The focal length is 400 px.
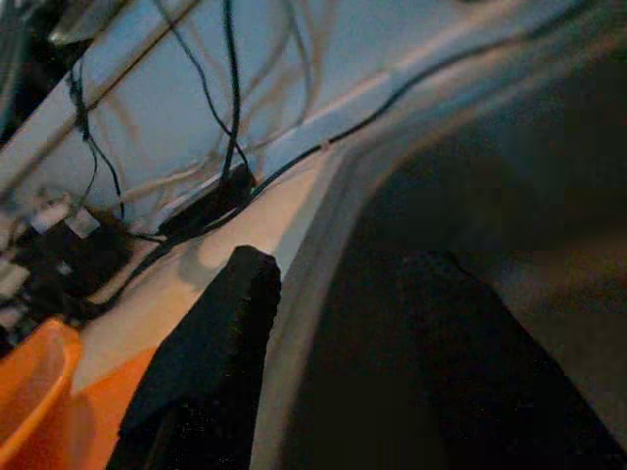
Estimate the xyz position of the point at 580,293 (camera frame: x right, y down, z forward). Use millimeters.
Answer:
(223, 51, 322)

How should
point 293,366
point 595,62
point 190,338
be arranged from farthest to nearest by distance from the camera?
point 595,62 > point 293,366 > point 190,338

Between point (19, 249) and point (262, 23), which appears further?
point (19, 249)

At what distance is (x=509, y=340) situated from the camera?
68 mm

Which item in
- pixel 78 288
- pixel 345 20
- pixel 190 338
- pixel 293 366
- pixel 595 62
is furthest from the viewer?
pixel 78 288

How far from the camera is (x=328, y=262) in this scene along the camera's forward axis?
24.2 centimetres

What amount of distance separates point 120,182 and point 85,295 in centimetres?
17.2

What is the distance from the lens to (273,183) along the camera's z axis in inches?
17.83

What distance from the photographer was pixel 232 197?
0.47 metres

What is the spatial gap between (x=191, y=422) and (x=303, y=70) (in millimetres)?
413

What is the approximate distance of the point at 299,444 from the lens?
0.16m

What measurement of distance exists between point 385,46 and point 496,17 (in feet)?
0.33

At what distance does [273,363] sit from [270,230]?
17.7 cm

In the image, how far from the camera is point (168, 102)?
475mm

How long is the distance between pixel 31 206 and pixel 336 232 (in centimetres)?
64.9

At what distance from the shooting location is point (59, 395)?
13.9 centimetres

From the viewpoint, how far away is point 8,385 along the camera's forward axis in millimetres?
219

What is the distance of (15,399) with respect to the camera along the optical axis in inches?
8.41

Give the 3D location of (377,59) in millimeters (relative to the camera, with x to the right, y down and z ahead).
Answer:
(65, -174, 392)

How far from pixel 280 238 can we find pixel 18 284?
441mm

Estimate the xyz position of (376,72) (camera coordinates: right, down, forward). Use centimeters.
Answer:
(6.5, -16.4, 40.1)

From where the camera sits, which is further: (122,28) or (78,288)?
(78,288)

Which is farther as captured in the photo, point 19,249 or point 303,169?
point 19,249
